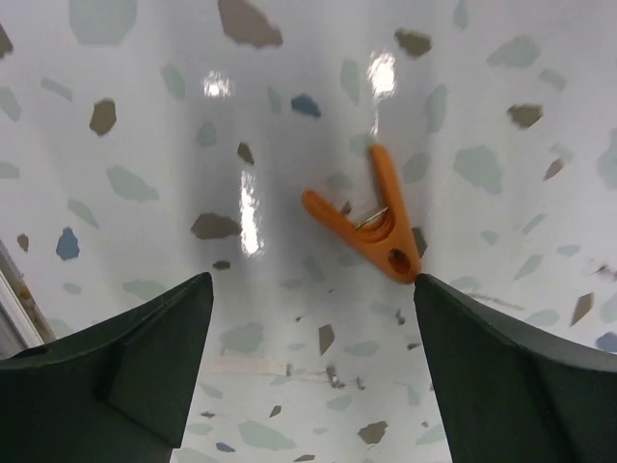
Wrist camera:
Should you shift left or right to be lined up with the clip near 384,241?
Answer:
right
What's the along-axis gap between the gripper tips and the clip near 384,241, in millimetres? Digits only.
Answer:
11
